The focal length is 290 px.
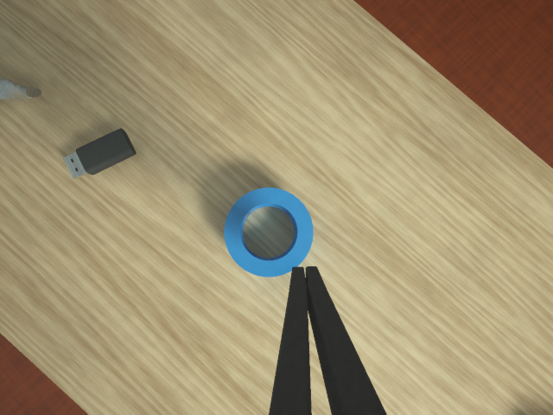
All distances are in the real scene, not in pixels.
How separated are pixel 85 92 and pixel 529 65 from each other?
295 mm

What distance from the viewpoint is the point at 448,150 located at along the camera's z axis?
191 millimetres

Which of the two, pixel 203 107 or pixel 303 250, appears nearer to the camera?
pixel 303 250

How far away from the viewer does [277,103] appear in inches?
7.44

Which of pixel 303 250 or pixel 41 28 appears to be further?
pixel 41 28

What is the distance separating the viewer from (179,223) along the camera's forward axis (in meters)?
0.18

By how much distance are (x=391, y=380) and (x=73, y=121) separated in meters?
0.25

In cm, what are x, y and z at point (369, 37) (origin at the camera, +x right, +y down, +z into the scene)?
(6.3, -11.4, 19.6)

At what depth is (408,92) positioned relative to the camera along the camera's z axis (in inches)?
7.62

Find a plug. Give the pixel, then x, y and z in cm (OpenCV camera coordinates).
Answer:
[100,154], at (-10.5, -3.2, 17.3)

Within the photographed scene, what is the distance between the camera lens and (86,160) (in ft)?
0.57

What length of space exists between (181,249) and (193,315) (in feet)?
0.13

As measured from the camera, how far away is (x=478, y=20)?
201 mm

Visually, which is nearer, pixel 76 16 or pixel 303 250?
pixel 303 250

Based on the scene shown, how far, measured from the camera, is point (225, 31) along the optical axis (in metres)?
0.19

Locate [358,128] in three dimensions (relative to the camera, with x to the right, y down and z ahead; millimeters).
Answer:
(53, -52, 190)

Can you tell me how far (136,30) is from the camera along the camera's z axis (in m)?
0.19

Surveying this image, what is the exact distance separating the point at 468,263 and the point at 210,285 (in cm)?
16.3
